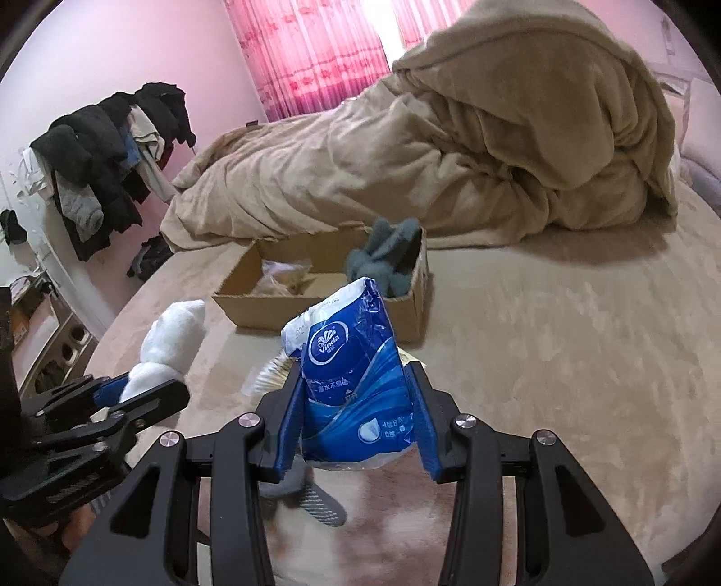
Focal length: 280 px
Comparing the blue tissue pack seen at column 352, row 378 and the dotted sole seen at column 311, row 501, the smaller distance from the camera belongs to the blue tissue pack.
The spot at column 450, row 347 appears at a camera distance of 26.6 cm.
The distance between the lens and the spot at column 530, row 417 is 18.5 cm.
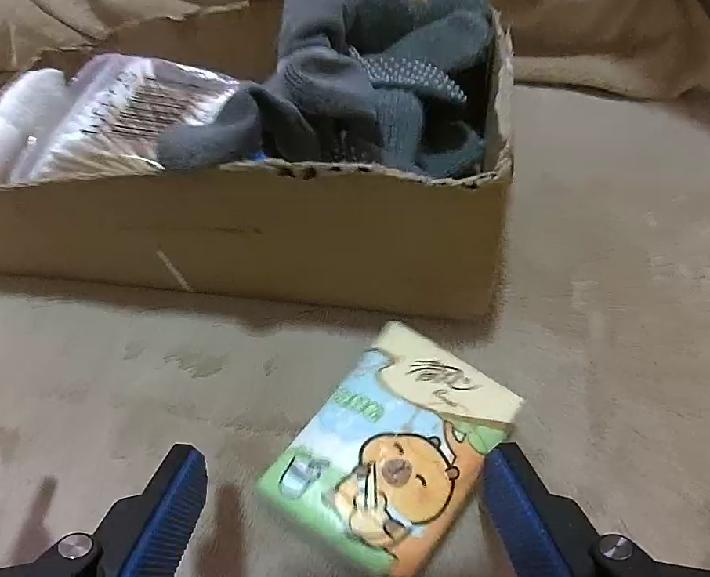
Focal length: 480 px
Comparing the small tissue pack seen at column 392, row 475 and the spot at column 244, row 419, the smaller distance from the camera belongs to the small tissue pack seen at column 392, row 475.
The cardboard box seen at column 235, row 240 appears at a camera distance of 14.5 cm.
The distance between the lens and the spot at column 577, row 152 is 22.0 cm.
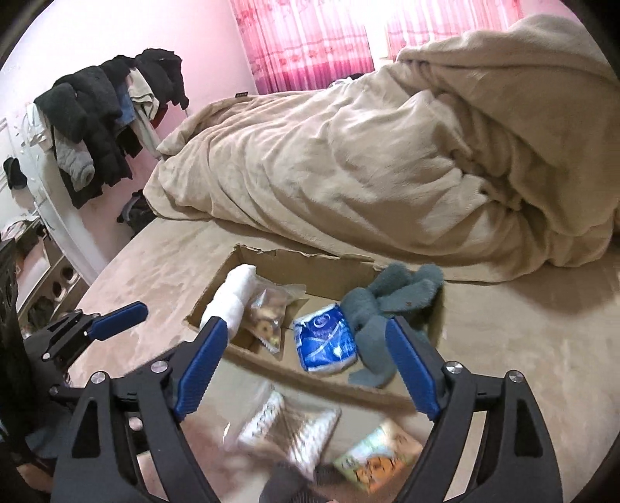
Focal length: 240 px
Comparing the spot at column 268, row 189 and the spot at column 425, row 120, the smaller distance from the camera belongs to the spot at column 425, row 120.
The spot at column 252, row 150 appears at a camera distance of 38.5 cm.
The distance between the lens and the spot at column 152, row 294 is 37.6 cm.
